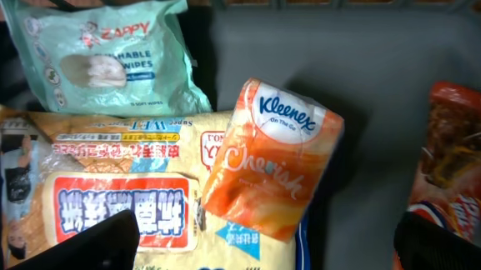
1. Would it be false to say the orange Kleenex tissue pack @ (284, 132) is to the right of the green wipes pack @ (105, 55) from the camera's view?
no
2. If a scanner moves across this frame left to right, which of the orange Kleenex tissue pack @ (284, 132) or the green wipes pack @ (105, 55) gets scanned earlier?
the green wipes pack
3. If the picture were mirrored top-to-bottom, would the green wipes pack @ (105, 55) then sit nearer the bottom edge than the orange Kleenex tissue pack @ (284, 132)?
yes
